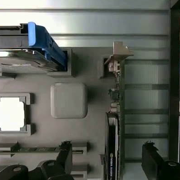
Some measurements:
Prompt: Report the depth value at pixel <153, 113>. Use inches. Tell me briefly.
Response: From the lens, pixel <153, 113> is about 11.2 inches away.

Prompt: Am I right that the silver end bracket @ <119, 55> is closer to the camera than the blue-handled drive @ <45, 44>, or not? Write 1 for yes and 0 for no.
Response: 0

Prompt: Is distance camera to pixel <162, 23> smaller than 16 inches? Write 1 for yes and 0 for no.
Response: 1

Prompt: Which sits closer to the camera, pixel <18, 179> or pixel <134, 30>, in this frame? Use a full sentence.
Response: Measured from the camera, the closer of pixel <18, 179> and pixel <134, 30> is pixel <18, 179>.

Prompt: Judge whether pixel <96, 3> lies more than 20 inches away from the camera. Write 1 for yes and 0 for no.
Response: 0

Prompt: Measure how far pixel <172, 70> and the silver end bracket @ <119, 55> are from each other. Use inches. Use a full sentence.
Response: A string stretched from pixel <172, 70> to the silver end bracket @ <119, 55> would measure 5.4 inches.

